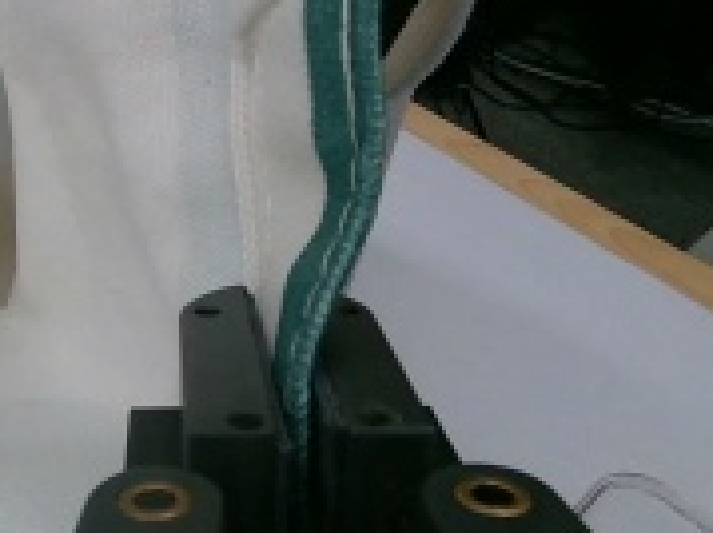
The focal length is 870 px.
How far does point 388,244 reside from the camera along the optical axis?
0.358 m

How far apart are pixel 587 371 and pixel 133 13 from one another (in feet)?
0.744

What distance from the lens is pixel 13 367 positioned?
208 mm

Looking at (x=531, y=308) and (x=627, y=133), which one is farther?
(x=627, y=133)

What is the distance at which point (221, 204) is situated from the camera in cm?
14.8

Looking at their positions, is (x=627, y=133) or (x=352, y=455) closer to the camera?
(x=352, y=455)

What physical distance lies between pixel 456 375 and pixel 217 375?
0.755 ft

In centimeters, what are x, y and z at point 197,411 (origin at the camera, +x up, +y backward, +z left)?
(-1.4, -8.2, 1.5)

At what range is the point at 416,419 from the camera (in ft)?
0.268

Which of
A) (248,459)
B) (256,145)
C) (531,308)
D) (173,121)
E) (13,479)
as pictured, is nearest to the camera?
(248,459)

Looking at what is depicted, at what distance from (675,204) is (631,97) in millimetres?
257

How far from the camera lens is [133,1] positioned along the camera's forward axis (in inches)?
6.10

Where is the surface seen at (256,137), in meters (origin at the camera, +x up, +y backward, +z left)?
(0.018, -0.119, 0.014)

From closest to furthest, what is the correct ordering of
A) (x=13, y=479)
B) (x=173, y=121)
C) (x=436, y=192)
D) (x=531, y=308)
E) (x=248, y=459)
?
1. (x=248, y=459)
2. (x=173, y=121)
3. (x=13, y=479)
4. (x=531, y=308)
5. (x=436, y=192)

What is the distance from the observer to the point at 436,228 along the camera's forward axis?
1.217ft

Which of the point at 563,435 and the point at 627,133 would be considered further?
the point at 627,133

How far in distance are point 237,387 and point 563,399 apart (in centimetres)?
24.5

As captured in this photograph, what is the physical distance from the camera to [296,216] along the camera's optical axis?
10.7cm

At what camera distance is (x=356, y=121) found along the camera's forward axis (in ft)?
0.307

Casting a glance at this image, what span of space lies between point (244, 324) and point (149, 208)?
64 millimetres

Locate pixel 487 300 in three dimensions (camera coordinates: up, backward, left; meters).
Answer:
(-0.013, -0.346, -0.048)

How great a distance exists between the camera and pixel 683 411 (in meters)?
0.324
